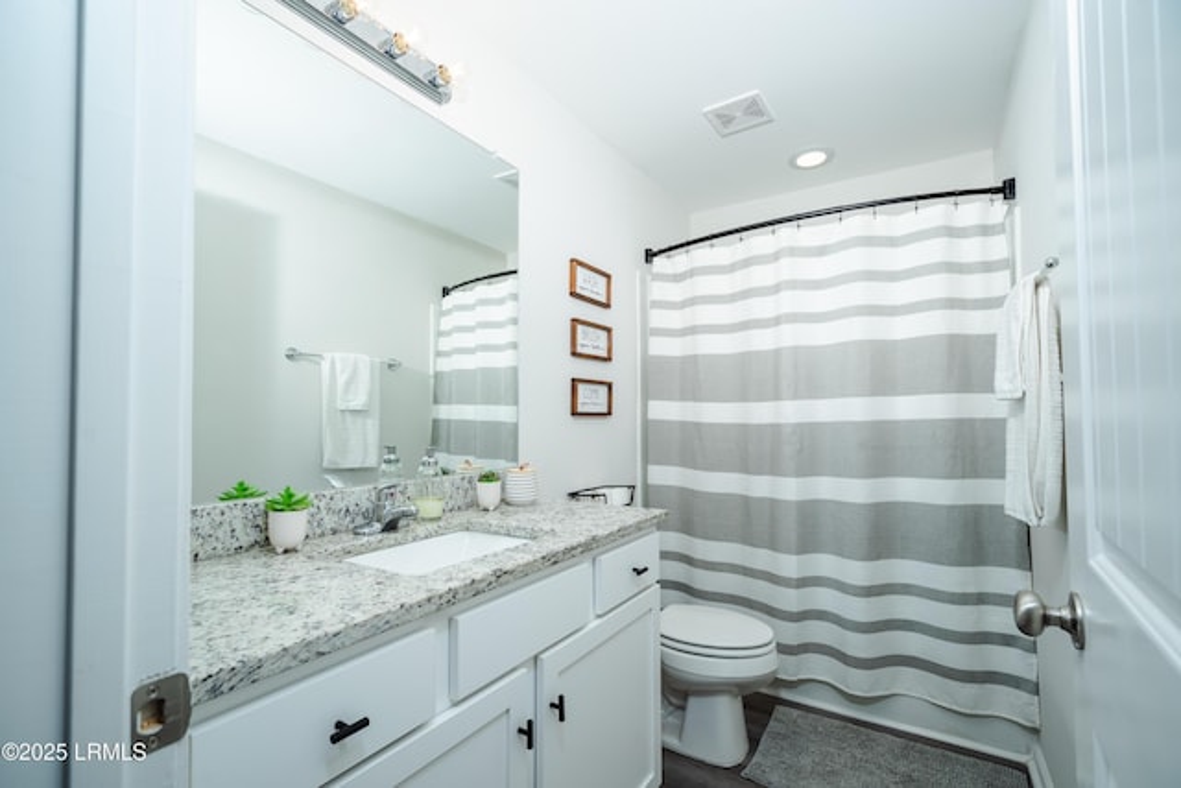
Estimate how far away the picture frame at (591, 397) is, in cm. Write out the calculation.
Edges: (570, 397), (612, 397)
Real size ≈ 17.8 cm
Size in the image = 612 − 570 = 42 px
Focal length ≈ 510 px
Distance = focal length × real size ÷ size in the image = 510 × 17.8 ÷ 42 = 216.1 cm
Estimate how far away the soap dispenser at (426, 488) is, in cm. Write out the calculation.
Edges: (429, 447), (428, 520)
Real size ≈ 21.4 cm
Size in the image = √((429 − 428)² + (520 − 447)²) = 73 px
Distance = focal length × real size ÷ size in the image = 510 × 21.4 ÷ 73 = 149.5 cm
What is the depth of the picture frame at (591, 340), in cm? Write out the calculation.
Edges: (591, 321), (591, 359)
Real size ≈ 16.1 cm
Size in the image = 359 − 321 = 38 px
Distance = focal length × real size ÷ size in the image = 510 × 16.1 ÷ 38 = 216.1 cm
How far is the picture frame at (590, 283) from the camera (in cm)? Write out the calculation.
Edges: (570, 259), (610, 307)
Real size ≈ 26.0 cm
Size in the image = √((610 − 570)² + (307 − 259)²) = 62 px
Distance = focal length × real size ÷ size in the image = 510 × 26.0 ÷ 62 = 213.9 cm
